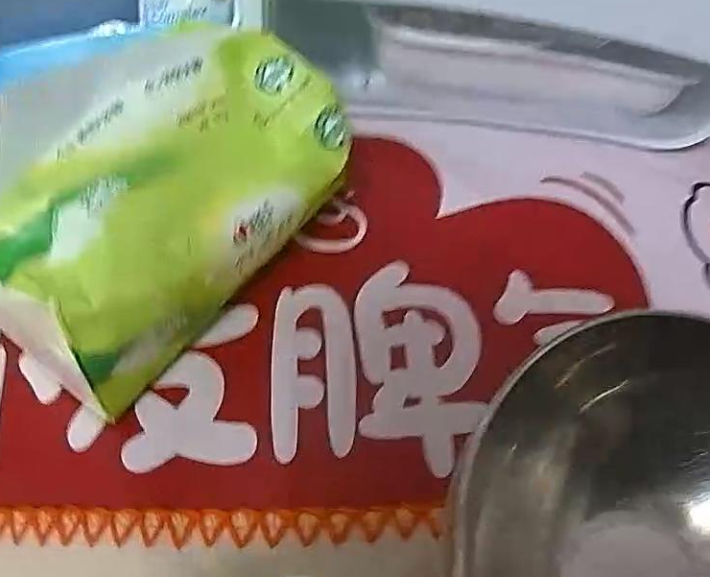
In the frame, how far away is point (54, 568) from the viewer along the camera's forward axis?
0.479 feet

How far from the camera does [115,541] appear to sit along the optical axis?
0.152 meters

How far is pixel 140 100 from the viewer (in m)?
0.173

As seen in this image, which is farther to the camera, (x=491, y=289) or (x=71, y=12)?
(x=71, y=12)

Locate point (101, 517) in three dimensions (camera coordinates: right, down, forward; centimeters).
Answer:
(-7.9, 6.2, 15.7)

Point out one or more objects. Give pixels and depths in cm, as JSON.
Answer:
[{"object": "larger-looking bowl", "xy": [676, 537], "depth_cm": 13.3}, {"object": "green tissue pack", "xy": [139, 201], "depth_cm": 15.9}]

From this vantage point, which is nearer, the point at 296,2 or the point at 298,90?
the point at 298,90

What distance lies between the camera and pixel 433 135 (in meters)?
0.273

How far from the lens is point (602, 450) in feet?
0.436

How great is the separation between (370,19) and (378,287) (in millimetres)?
116

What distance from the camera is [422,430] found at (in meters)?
0.179

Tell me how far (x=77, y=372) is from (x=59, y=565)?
0.056m

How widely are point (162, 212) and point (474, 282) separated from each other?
0.116 meters

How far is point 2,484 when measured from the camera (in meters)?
0.162

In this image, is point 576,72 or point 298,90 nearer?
point 298,90

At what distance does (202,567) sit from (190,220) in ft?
0.318

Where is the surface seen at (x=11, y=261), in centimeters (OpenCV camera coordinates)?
(-9.5, -1.3, 14.4)

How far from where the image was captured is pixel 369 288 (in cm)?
21.3
